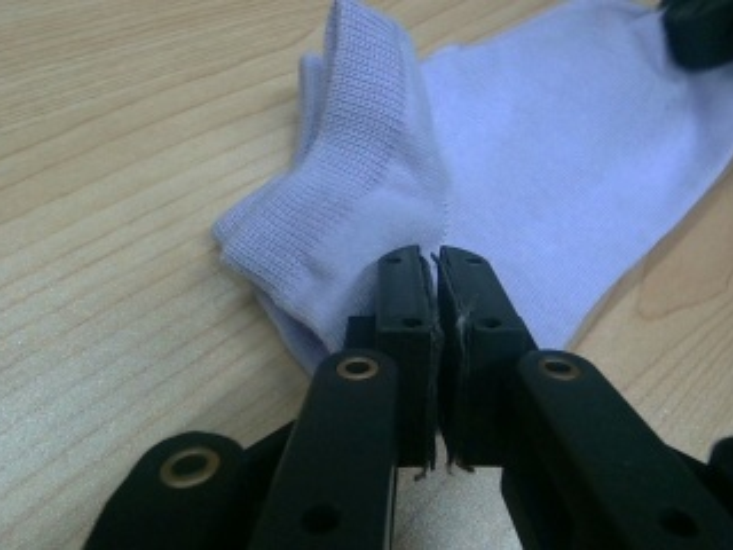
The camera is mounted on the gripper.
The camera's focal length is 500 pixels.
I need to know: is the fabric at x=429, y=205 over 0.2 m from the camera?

no

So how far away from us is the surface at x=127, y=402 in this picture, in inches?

3.9

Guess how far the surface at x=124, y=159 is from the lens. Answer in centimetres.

12.5

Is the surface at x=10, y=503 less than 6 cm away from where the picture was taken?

no

